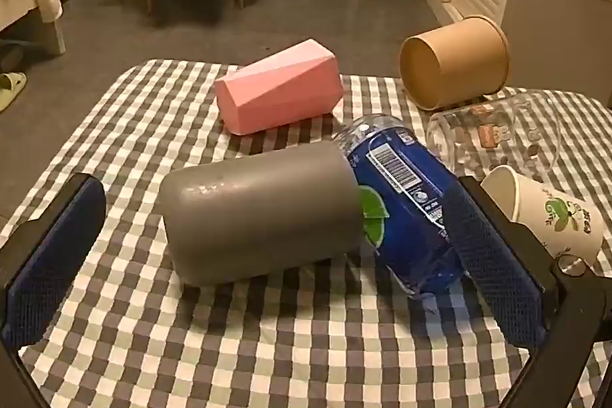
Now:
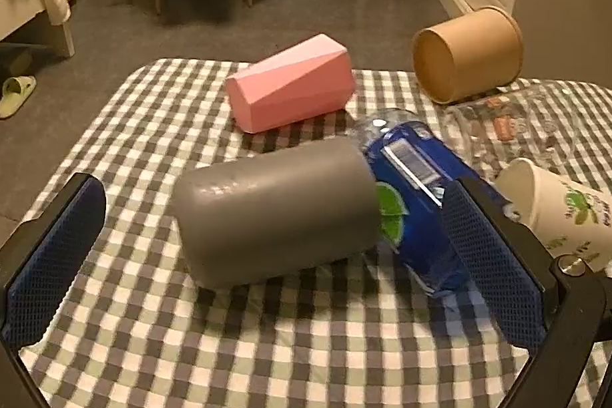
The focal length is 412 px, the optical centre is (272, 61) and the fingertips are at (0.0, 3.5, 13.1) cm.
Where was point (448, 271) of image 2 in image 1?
[428, 273]
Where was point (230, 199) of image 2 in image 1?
[216, 199]
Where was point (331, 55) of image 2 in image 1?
[319, 59]
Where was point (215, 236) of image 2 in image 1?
[201, 235]
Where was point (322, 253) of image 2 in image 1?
[306, 253]
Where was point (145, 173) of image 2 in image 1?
[134, 172]
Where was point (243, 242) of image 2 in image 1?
[227, 241]
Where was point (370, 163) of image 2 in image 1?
[354, 167]
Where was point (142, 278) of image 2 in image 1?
[129, 274]
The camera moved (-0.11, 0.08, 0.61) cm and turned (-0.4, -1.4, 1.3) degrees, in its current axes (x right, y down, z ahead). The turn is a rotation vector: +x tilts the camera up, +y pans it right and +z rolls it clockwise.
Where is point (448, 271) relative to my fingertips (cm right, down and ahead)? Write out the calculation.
Same point in image 1: (428, 273)
Lens distortion: too large to triangulate
Depth ≈ 17.4 cm
Right of the camera ≈ 8.9 cm
Down from the camera ≈ 10.5 cm
From the fingertips = (right, down, depth) - fingertips = (8.9, 10.5, 17.4) - (0.0, 3.5, 13.1) = (8.9, 7.0, 4.3) cm
Between the fingers? no
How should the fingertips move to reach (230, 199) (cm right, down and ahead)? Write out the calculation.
Same point in image 1: (216, 199)
Lens distortion: small
Corrected for the turn = (216, 199) rotated by (0.4, 1.4, -1.3) degrees = (229, 197)
Disparity in y = 197 - 199 = -2 px, too small to triangulate
Depth ≈ 19.3 cm
Right of the camera ≈ -2.1 cm
Down from the camera ≈ 6.7 cm
From the fingertips = (right, down, depth) - fingertips = (-2.1, 6.7, 19.3) - (0.0, 3.5, 13.1) = (-2.1, 3.2, 6.2) cm
Between the fingers? no
